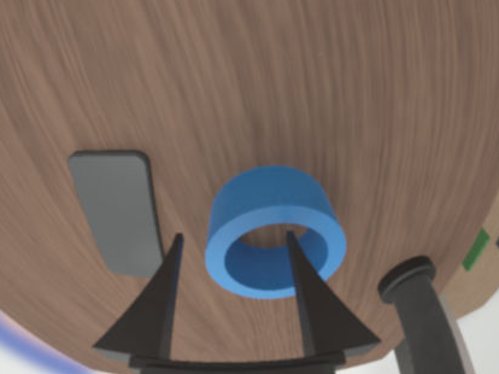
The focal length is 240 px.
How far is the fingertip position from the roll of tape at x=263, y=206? 2.4 centimeters
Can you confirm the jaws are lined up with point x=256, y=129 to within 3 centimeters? No
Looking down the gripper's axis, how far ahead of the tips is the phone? 4.9 centimeters
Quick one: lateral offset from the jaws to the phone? Left by 9.6 centimeters
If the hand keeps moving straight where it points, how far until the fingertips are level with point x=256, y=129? 5.6 centimeters
